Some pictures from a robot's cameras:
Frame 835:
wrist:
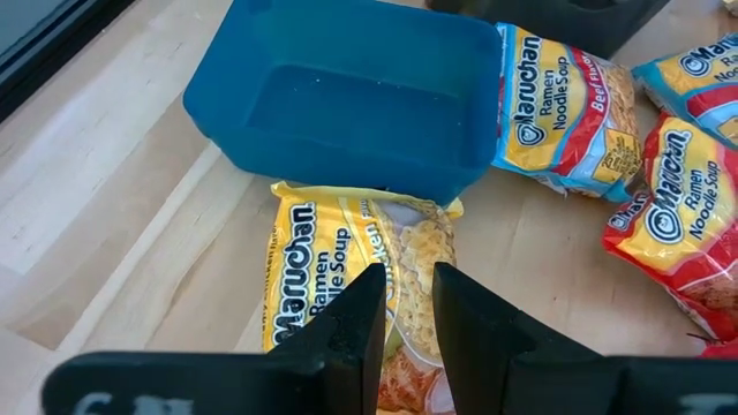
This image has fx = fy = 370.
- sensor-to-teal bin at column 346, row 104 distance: 30.5 cm
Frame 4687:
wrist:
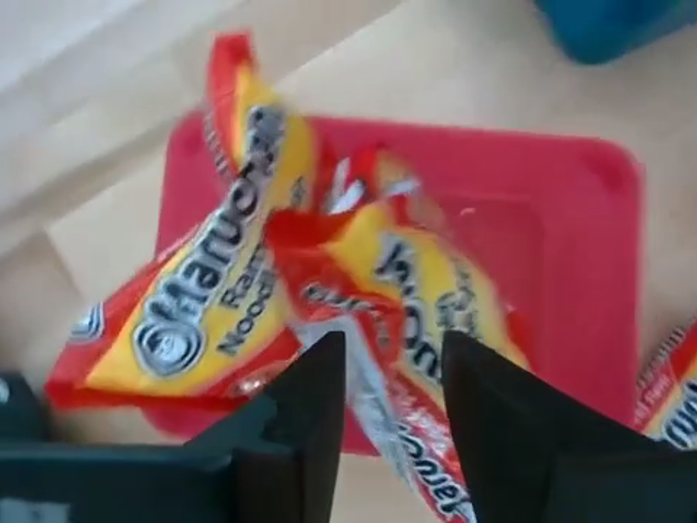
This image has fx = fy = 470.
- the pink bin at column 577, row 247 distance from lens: 22.0 cm
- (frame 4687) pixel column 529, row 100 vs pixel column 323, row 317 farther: Pixel column 529, row 100
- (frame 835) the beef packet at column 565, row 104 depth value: 26.3 cm
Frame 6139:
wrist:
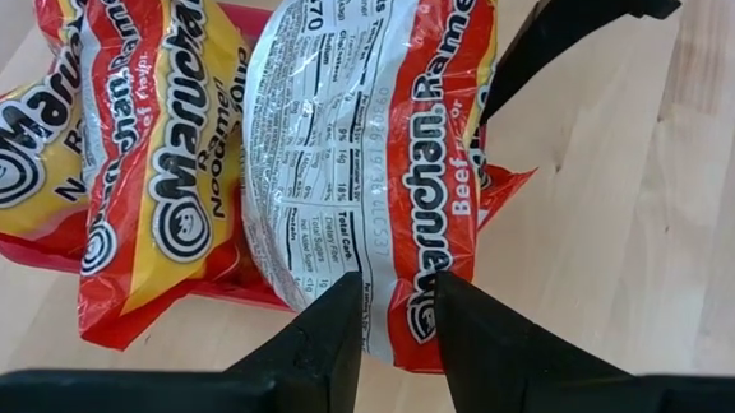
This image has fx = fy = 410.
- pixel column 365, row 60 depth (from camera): 11.3 cm
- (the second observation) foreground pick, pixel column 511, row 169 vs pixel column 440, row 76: Pixel column 511, row 169
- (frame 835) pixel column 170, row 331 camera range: 22.4 cm
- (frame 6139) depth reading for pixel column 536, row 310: 22.3 cm
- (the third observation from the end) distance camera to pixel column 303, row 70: 31.5 cm
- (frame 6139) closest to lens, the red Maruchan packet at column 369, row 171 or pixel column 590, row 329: The red Maruchan packet at column 369, row 171
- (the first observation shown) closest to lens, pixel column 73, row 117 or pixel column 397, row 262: Pixel column 397, row 262
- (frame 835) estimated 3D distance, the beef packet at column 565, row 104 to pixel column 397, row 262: 17.0 cm
